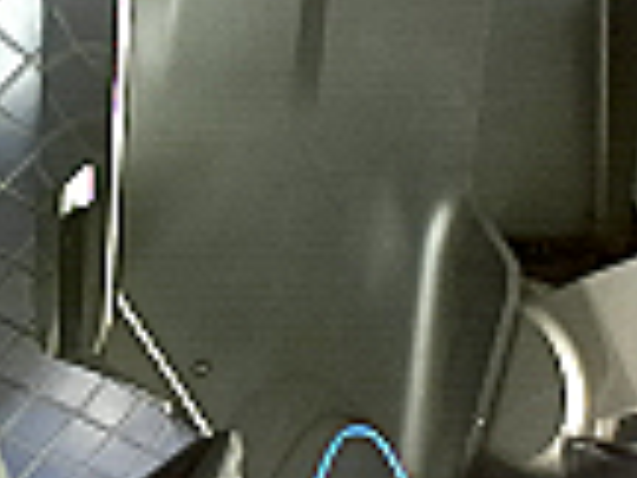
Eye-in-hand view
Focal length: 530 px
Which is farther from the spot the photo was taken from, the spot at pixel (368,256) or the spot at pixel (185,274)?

Of the two, the spot at pixel (368,256) and the spot at pixel (185,274), the farther is the spot at pixel (368,256).

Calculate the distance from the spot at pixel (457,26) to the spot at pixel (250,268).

Straight-line distance, the spot at pixel (457,26) to the spot at pixel (250,268): 21 centimetres.

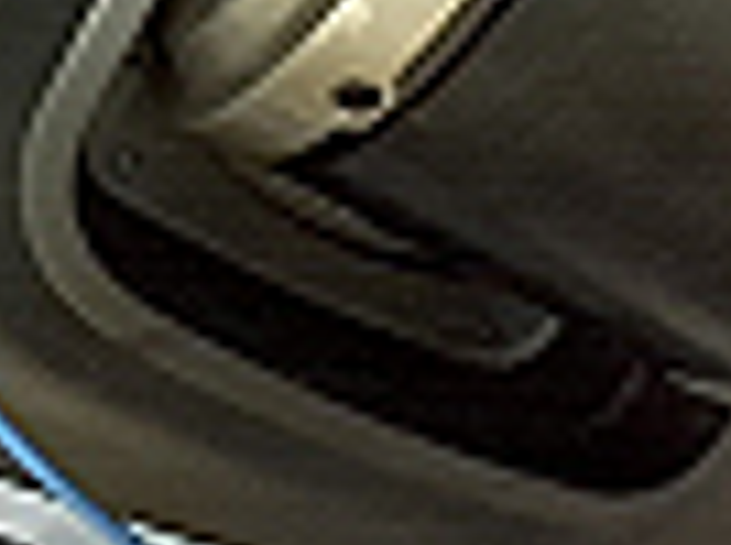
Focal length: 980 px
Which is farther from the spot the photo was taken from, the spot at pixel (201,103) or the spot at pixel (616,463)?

Of the two, the spot at pixel (201,103) and the spot at pixel (616,463), the farther is the spot at pixel (616,463).

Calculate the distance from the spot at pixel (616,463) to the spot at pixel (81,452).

Straight-line distance, the spot at pixel (616,463) to the spot at pixel (81,452): 15 centimetres.

